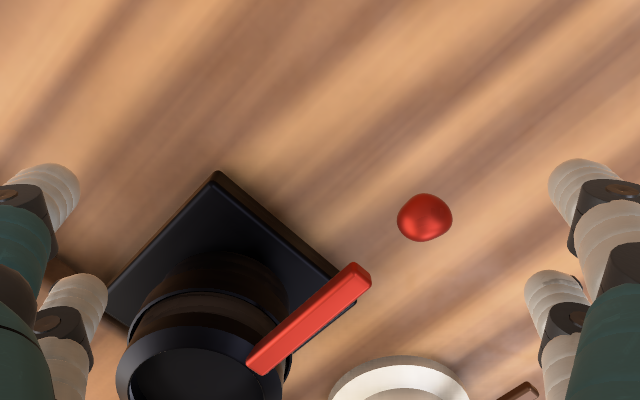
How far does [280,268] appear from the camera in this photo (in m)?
0.226

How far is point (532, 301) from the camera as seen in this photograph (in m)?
0.135

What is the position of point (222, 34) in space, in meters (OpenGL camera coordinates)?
(-0.043, 0.072, -0.196)

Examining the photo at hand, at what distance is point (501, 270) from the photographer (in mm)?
248

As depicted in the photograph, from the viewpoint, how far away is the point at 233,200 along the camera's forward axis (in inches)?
8.32

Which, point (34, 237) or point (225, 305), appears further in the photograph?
point (225, 305)

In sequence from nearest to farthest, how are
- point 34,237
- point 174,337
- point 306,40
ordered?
point 34,237
point 174,337
point 306,40

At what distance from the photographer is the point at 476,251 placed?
243 mm

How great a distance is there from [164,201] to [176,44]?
0.078 meters

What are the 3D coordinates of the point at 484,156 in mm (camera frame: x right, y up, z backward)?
(81, 21, -220)

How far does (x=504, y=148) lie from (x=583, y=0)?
0.228 ft

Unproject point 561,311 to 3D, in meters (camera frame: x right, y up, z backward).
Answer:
(0.065, -0.030, -0.121)

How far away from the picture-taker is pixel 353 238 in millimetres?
240

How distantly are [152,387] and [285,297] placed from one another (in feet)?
0.232

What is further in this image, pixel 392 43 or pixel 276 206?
pixel 276 206

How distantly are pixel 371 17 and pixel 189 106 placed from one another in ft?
0.300

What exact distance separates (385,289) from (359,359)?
5.4 cm

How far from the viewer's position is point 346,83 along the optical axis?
8.09 inches

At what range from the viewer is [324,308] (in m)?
0.160

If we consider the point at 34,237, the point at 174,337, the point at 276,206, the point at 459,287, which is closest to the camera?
the point at 34,237

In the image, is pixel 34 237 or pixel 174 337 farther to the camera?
pixel 174 337

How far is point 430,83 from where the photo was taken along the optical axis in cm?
20.5

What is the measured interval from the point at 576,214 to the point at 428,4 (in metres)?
0.122
